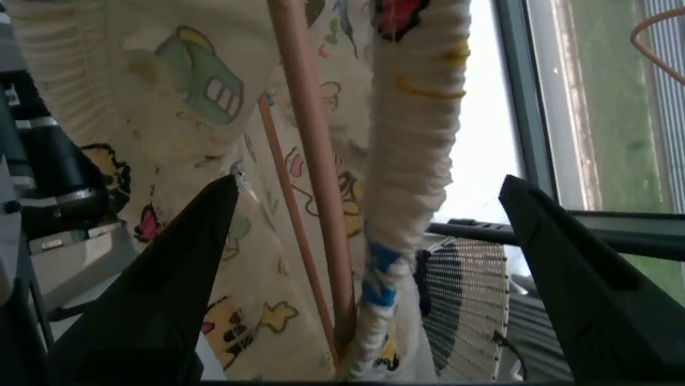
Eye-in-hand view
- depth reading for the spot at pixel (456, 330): 91 centimeters
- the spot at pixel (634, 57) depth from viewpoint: 106 centimeters
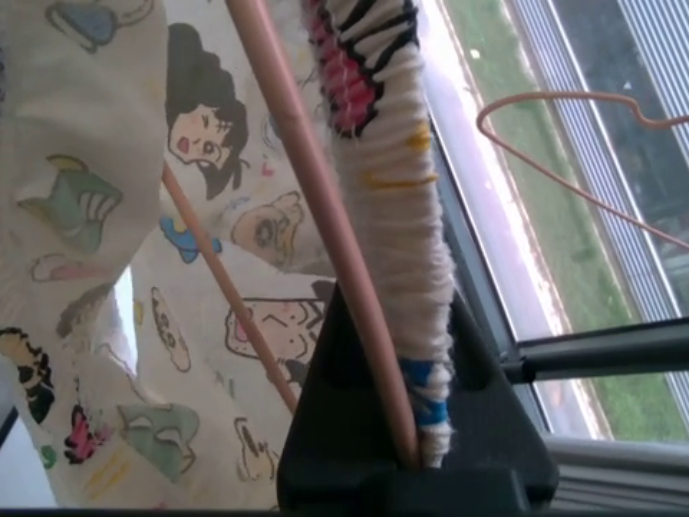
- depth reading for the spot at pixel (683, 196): 110 centimeters
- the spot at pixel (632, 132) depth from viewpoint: 115 centimeters
